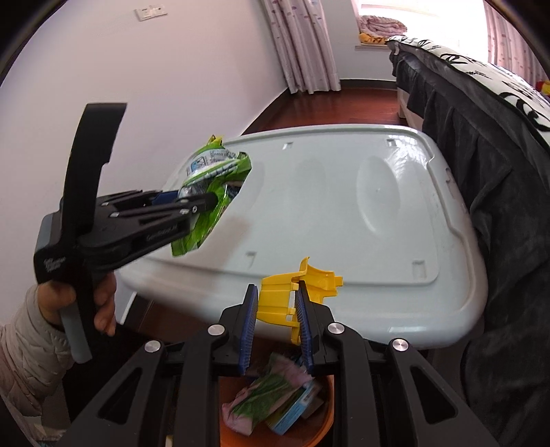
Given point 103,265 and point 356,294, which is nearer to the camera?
point 103,265

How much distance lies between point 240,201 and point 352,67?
1.881m

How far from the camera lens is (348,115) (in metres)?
1.191

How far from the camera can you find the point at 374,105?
3.959 feet

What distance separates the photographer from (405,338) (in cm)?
17.0

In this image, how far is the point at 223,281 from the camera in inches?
10.99

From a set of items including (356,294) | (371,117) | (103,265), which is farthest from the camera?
(371,117)

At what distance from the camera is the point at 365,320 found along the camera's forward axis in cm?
19.9

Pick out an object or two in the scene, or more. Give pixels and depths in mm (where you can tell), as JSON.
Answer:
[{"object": "pink-and-green packet", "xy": [261, 399], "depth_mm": 295}, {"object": "blue-edged packet", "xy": [296, 409], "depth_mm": 303}, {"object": "pale grey bin lid", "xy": [361, 213], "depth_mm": 284}, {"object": "orange bin", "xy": [327, 423]}]

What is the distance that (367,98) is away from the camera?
130.1 centimetres

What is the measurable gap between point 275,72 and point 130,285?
5.948ft

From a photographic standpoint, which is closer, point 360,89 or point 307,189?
point 307,189

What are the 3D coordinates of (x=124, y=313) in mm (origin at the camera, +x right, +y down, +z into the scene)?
(-597, 298, 625)

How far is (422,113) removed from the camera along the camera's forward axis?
433mm

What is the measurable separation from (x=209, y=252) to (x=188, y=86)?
0.878 m

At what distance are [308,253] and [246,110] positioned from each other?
124.2cm

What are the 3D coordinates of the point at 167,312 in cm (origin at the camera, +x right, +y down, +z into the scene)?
(-43.5, 29.9, 72.0)

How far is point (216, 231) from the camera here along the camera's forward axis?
0.342 metres
